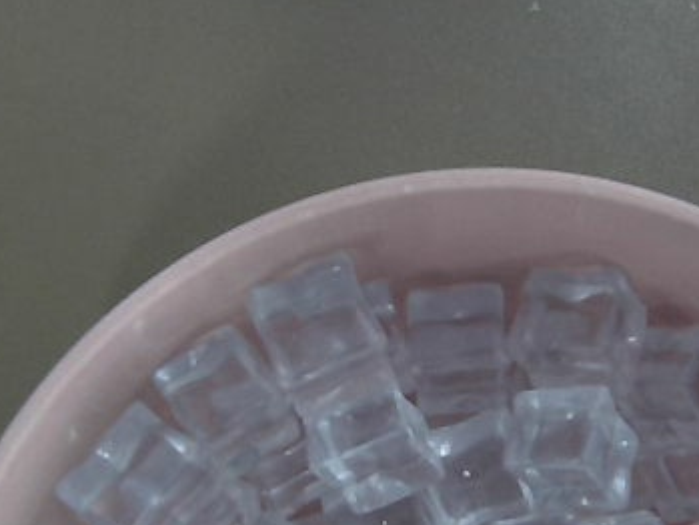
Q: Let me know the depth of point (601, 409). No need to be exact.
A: 20cm
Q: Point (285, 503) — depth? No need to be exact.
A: 20cm
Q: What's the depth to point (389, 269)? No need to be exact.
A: 20cm
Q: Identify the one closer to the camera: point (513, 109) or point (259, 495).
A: Point (259, 495)
